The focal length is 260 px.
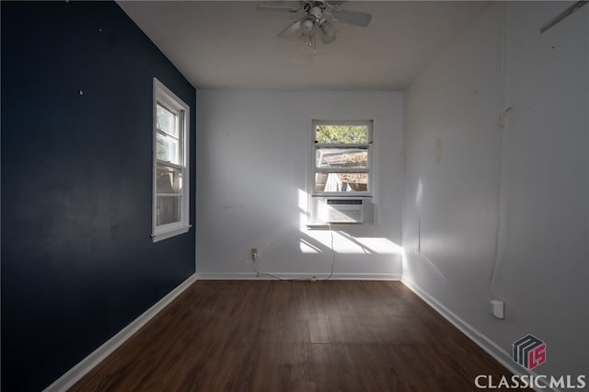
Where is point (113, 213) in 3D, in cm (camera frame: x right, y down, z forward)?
(-133, 13, 193)

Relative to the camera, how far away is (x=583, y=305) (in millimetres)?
1290

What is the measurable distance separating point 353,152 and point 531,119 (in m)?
2.18

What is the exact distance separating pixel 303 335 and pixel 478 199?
1.75 metres

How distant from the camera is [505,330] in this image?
177cm

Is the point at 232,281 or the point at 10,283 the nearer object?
the point at 10,283

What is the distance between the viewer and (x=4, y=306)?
1204 mm

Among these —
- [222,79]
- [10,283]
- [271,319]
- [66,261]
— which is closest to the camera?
[10,283]

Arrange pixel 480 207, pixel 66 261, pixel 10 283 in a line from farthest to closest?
pixel 480 207
pixel 66 261
pixel 10 283

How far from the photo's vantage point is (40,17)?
138 centimetres

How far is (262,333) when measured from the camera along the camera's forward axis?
2.15 m

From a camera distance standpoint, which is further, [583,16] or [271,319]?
[271,319]

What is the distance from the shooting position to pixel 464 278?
7.26 feet

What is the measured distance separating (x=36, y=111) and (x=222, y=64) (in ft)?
6.29

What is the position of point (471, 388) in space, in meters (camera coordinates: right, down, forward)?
(1.05, 1.14, 1.55)

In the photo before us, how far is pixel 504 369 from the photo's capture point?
1.72 meters

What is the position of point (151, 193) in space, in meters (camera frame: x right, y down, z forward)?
(-1.33, -0.02, 2.44)

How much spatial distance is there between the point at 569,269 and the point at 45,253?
2.75 meters

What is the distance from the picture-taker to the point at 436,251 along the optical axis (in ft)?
8.72

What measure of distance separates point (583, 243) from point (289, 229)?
8.94 ft

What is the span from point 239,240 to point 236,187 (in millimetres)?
726

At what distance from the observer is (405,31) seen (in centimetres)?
227

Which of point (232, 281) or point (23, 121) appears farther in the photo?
point (232, 281)
